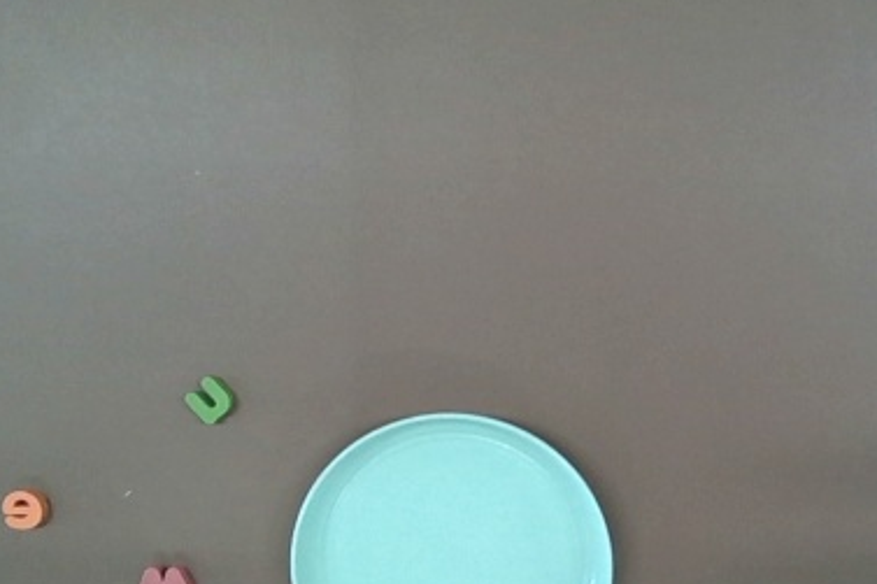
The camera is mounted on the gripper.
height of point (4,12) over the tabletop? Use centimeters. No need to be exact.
0
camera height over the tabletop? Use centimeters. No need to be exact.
55
